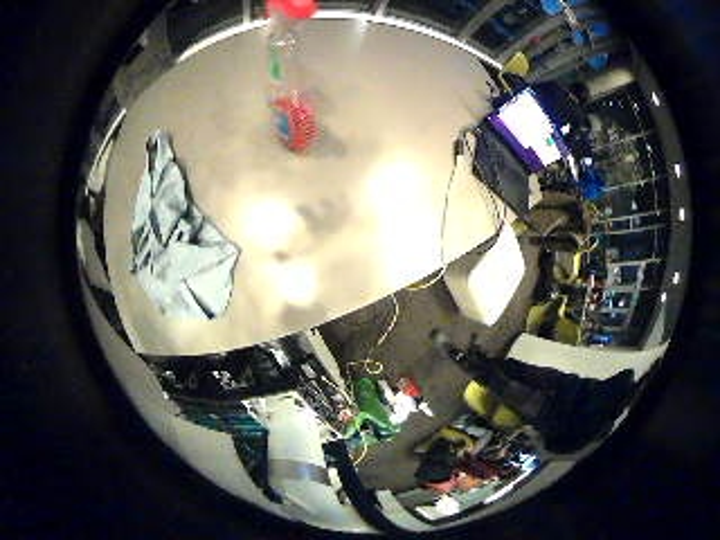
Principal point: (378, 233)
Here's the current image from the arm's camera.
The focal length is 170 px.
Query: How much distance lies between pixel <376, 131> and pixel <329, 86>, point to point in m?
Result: 0.18
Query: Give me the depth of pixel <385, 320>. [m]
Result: 1.03
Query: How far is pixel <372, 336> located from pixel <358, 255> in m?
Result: 0.94
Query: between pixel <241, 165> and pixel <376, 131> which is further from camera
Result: pixel <376, 131>
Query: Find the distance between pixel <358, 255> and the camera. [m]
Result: 0.32
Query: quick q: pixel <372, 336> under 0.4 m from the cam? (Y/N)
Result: N
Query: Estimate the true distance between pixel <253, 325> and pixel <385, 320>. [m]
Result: 0.95
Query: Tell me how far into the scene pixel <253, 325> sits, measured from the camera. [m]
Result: 0.24
